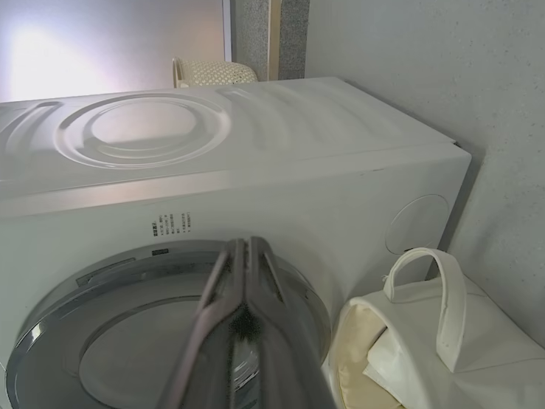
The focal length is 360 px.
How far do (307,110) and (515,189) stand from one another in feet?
1.102

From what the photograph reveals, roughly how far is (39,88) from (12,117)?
0.734 m

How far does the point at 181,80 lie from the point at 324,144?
620 millimetres

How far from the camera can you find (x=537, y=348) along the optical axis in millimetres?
478

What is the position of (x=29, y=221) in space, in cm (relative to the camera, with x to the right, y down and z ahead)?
(-26.9, 2.0, 38.0)

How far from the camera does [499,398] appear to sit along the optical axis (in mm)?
430

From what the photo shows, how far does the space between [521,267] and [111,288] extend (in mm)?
537

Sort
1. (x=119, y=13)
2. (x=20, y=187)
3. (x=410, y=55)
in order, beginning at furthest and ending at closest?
(x=119, y=13) → (x=410, y=55) → (x=20, y=187)

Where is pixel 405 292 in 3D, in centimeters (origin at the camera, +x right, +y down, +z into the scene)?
(18.5, 12.4, 52.8)

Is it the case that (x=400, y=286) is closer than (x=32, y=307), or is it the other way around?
(x=32, y=307)

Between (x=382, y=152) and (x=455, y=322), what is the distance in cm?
23.7

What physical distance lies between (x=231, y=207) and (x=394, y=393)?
0.467m

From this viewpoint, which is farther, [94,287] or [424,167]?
[424,167]

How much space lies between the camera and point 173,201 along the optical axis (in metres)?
0.422

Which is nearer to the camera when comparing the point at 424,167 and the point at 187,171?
the point at 187,171

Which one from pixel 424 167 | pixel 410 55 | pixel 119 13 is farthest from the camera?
pixel 119 13

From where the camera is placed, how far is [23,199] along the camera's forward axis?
15.26 inches

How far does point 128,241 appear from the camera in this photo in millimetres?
435

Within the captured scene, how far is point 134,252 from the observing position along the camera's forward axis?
435 mm

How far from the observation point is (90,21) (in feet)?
3.583

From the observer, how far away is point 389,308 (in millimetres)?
490

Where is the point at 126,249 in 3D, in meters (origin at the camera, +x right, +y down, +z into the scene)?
(-0.182, 0.056, 0.440)

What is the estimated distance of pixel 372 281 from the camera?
2.030ft
